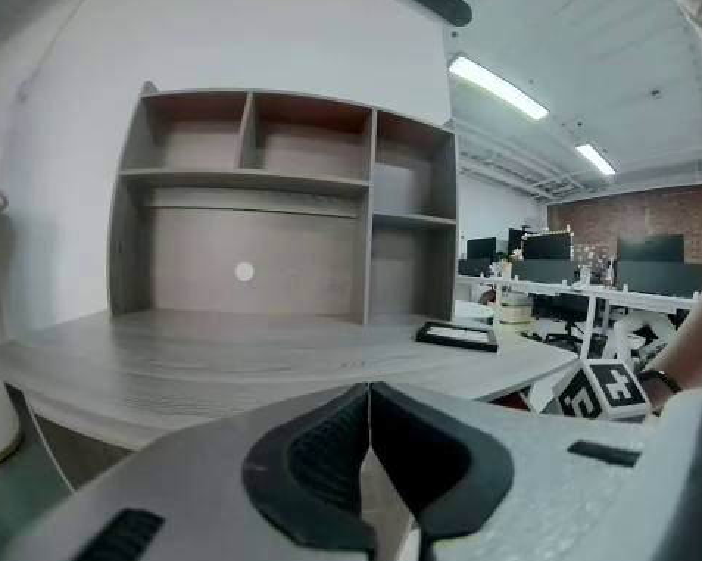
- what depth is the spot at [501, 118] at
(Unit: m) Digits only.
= 2.185
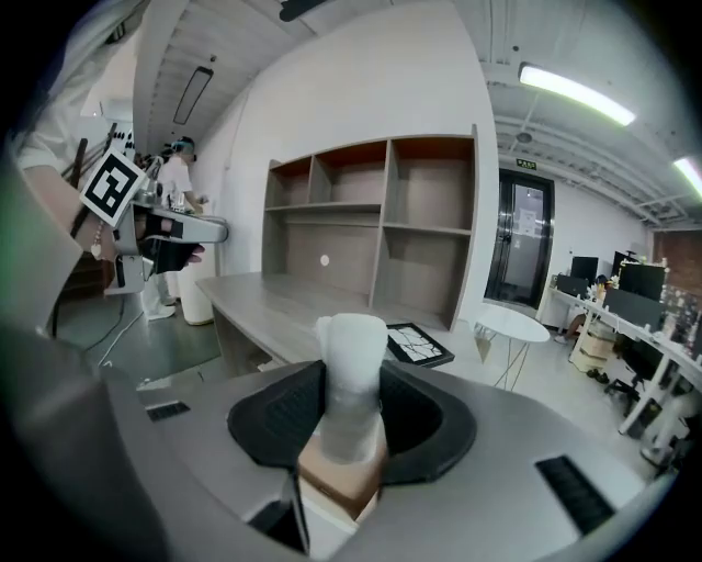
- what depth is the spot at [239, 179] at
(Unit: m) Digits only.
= 1.118
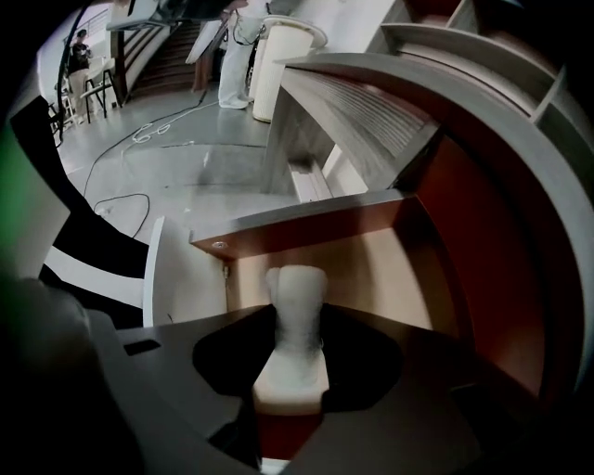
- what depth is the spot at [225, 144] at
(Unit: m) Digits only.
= 0.607
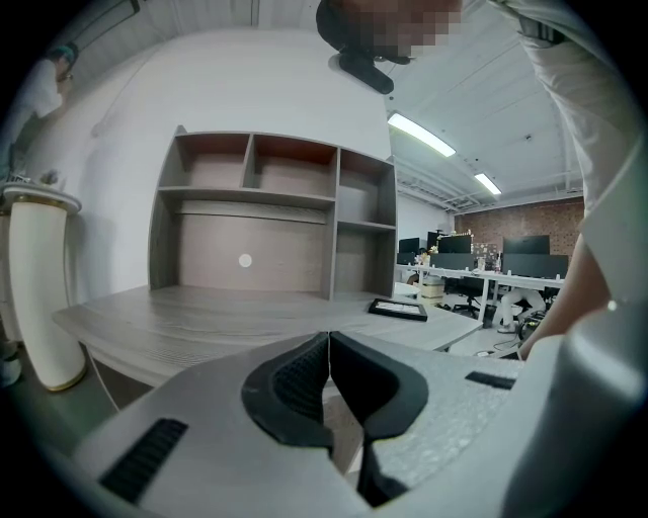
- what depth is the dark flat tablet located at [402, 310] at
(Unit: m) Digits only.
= 0.389
